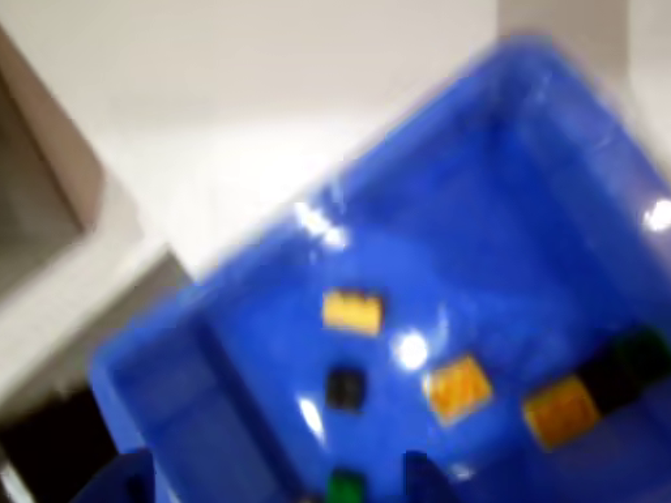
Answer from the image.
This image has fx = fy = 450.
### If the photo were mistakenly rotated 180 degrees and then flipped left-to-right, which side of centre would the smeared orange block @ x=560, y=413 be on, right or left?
right

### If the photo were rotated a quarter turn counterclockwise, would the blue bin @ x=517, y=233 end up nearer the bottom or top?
top

